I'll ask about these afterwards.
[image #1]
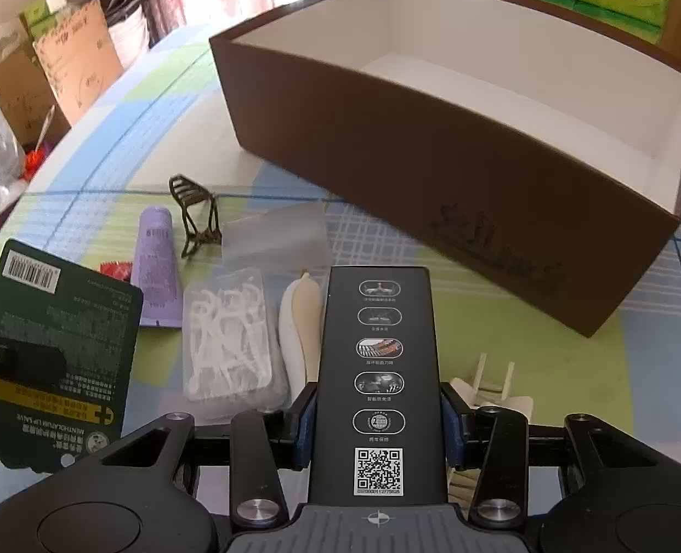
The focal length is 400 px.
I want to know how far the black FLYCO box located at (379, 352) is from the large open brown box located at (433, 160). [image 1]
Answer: About 0.140m apart.
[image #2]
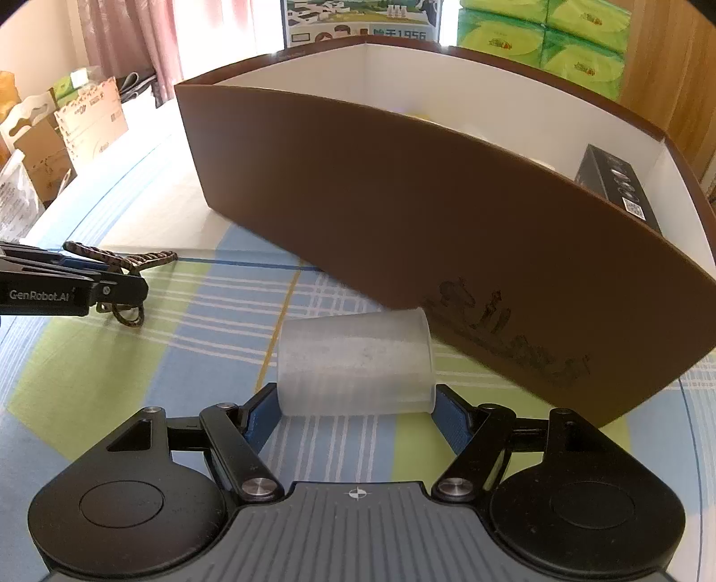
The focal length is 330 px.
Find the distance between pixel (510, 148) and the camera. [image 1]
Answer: The camera is 0.174m from pixel (510, 148).
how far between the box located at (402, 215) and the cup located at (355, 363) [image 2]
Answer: Around 0.067m.
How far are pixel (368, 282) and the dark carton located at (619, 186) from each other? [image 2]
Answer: Best guess: 0.182m.
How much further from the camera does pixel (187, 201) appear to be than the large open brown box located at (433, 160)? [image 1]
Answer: by 0.079m
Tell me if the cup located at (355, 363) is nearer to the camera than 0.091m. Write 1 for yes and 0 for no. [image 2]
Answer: 0
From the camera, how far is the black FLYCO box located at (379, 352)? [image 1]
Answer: Maybe 0.115m.
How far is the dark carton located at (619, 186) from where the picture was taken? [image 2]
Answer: Roughly 0.157m from the viewpoint.
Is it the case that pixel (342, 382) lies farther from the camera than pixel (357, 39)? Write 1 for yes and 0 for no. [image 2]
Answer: 0
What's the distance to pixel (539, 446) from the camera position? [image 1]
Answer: About 0.078m from the camera.
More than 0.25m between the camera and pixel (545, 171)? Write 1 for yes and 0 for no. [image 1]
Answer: 0
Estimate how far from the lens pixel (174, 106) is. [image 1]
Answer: Roughly 0.445m.
